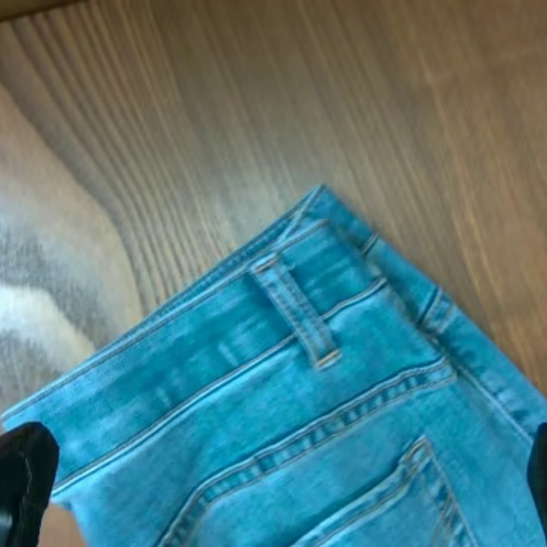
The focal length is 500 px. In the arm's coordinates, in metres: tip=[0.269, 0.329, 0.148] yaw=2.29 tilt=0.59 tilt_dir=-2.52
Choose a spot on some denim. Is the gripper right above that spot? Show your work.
Denim: at (306, 412)
Going straight down, the gripper lands at: (273, 380)
Error right in the picture: about 0.017 m
Error up in the picture: about -0.017 m
Picture right, in the arm's axes = (cos(yaw), sin(yaw)) = (cos(2.29), sin(2.29)) = (-0.659, 0.752)
Picture up, in the arm's axes = (-sin(yaw), cos(yaw)) = (-0.752, -0.659)
Move = error right * picture right + error up * picture up = 0.017 * (-0.659, 0.752) + (-0.017) * (-0.752, -0.659) = (0.002, 0.024) m
Target = tip + move = (0.269, 0.329) + (0.002, 0.024) = (0.271, 0.353) m
Length of the move = sqrt(0.002^2 + 0.024^2) = 0.024 m
Lined up (within 0.02 m)? 0.024 >= 0.02, so no
